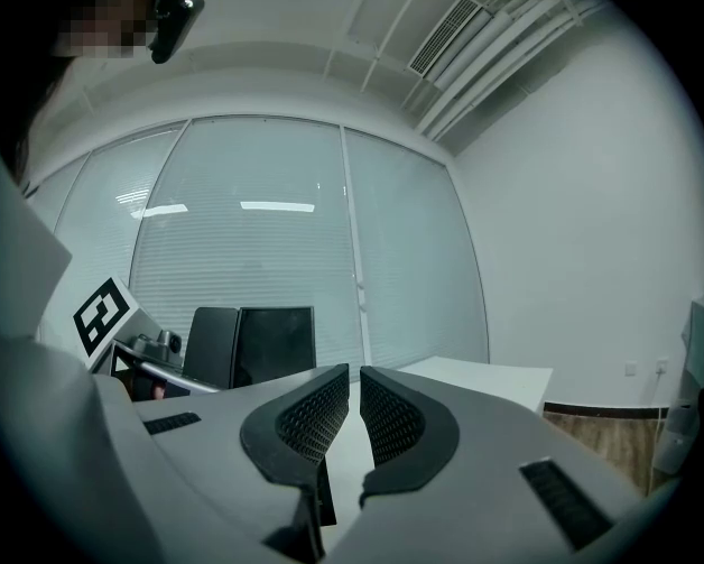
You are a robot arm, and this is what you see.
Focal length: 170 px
(1) Tell me the distance from the camera to pixel 488,199.
Solution: ~118.8 centimetres.
(2) Along the viewing direction, how far away is pixel 382,282?
Solution: ~85.4 centimetres.
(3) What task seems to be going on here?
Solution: No clear task is under way; the gripper is just being held up in an office-like room.
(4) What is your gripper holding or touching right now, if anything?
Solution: Your gripper doesn't appear to be holding anything between its black textured fingers.
(5) Which is farther from the spot the photo was taken from, the spot at 485,379 or pixel 238,248?
Solution: Pixel 238,248.
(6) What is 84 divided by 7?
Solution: 12
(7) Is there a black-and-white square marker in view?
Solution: Yes, there is.
